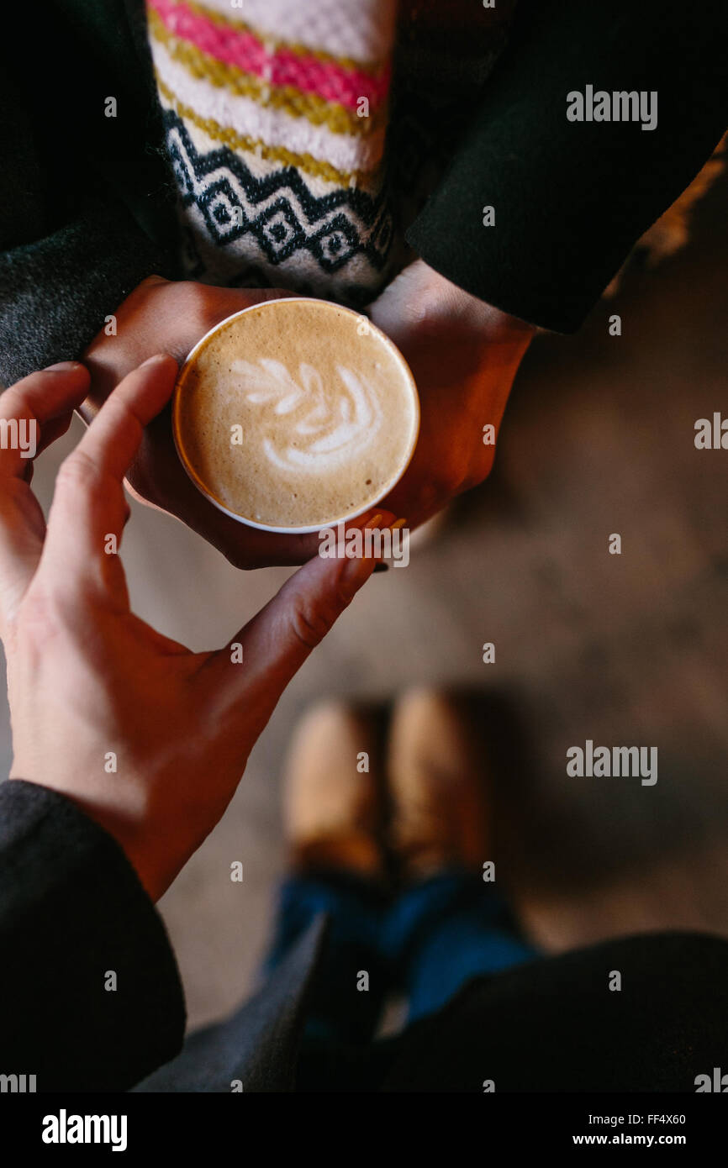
Could you tell me the width of the tan boot @ (436,785)? A rough figure will do. Answer: Maybe 11 cm.
How far from the tan boot @ (436,785) is the blue jeans @ (394,946)? A rough figure will do. Answer: Looks like 17 cm.
